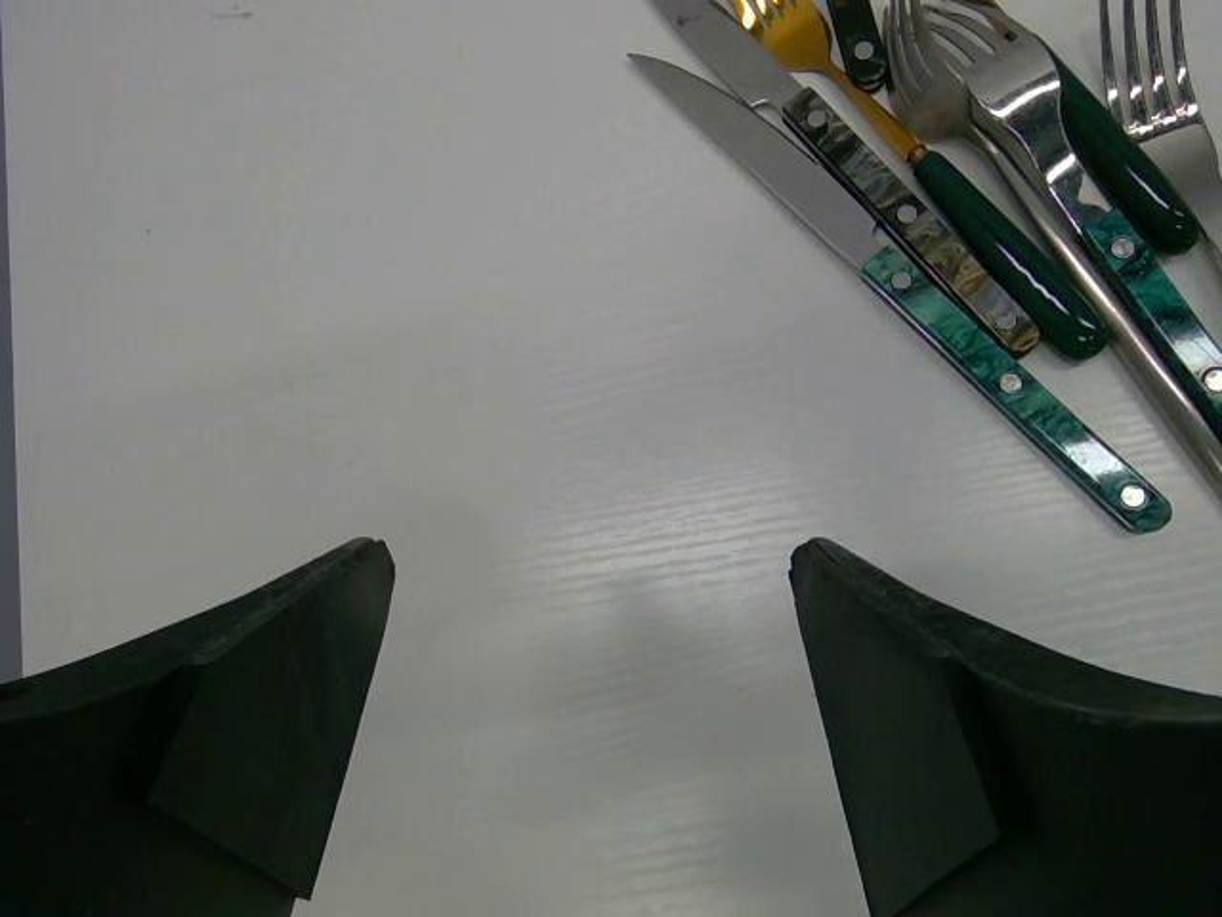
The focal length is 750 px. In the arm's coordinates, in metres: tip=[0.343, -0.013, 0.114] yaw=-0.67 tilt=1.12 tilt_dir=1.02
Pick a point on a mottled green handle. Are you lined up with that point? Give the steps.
Mottled green handle: at (1016, 392)
Going straight down, the gripper lands at: (674, 581)
Error right in the picture ~ 0.107 m
Error up in the picture ~ 0.053 m
Picture right, in the arm's axes = (cos(yaw), sin(yaw)) = (cos(-0.67), sin(-0.67)) = (0.784, -0.621)
Picture up, in the arm's axes = (-sin(yaw), cos(yaw)) = (0.621, 0.784)
Move = error right * picture right + error up * picture up = 0.107 * (0.784, -0.621) + 0.053 * (0.621, 0.784) = (0.117, -0.025) m
Goal = tip + move = (0.343, -0.013) + (0.117, -0.025) = (0.460, -0.038) m
Length of the move = sqrt(0.117**2 + (-0.025)**2) = 0.120 m
Lined up (within 0.02 m)? 0.120 >= 0.02, so no
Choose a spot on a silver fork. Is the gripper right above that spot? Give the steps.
Silver fork: at (1165, 119)
Going straight down, the gripper lands at: (674, 581)
Error right in the picture ~ 0.156 m
Error up in the picture ~ 0.134 m
Picture right, in the arm's axes = (cos(yaw), sin(yaw)) = (cos(-0.67), sin(-0.67)) = (0.784, -0.621)
Picture up, in the arm's axes = (-sin(yaw), cos(yaw)) = (0.621, 0.784)
Move = error right * picture right + error up * picture up = 0.156 * (0.784, -0.621) + 0.134 * (0.621, 0.784) = (0.206, 0.008) m
Goal = tip + move = (0.343, -0.013) + (0.206, 0.008) = (0.549, -0.005) m
Length of the move = sqrt(0.206**2 + 0.008**2) = 0.206 m
Lined up (within 0.02 m)? 0.206 >= 0.02, so no
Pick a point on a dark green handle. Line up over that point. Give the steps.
Dark green handle: at (1016, 262)
Going straight down, the gripper lands at: (674, 581)
Error right in the picture ~ 0.110 m
Error up in the picture ~ 0.092 m
Picture right, in the arm's axes = (cos(yaw), sin(yaw)) = (cos(-0.67), sin(-0.67)) = (0.784, -0.621)
Picture up, in the arm's axes = (-sin(yaw), cos(yaw)) = (0.621, 0.784)
Move = error right * picture right + error up * picture up = 0.110 * (0.784, -0.621) + 0.092 * (0.621, 0.784) = (0.143, 0.004) m
Goal = tip + move = (0.343, -0.013) + (0.143, 0.004) = (0.486, -0.009) m
Length of the move = sqrt(0.143**2 + 0.004**2) = 0.143 m
Lined up already (within 0.02 m)? 0.143 >= 0.02, so no
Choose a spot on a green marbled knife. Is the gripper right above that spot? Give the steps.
Green marbled knife: at (816, 199)
Going straight down, the gripper lands at: (674, 581)
Error right in the picture ~ 0.052 m
Error up in the picture ~ 0.124 m
Picture right, in the arm's axes = (cos(yaw), sin(yaw)) = (cos(-0.67), sin(-0.67)) = (0.784, -0.621)
Picture up, in the arm's axes = (-sin(yaw), cos(yaw)) = (0.621, 0.784)
Move = error right * picture right + error up * picture up = 0.052 * (0.784, -0.621) + 0.124 * (0.621, 0.784) = (0.118, 0.065) m
Goal = tip + move = (0.343, -0.013) + (0.118, 0.065) = (0.461, 0.052) m
Length of the move = sqrt(0.118**2 + 0.065**2) = 0.135 m
Lined up (within 0.02 m)? 0.135 >= 0.02, so no
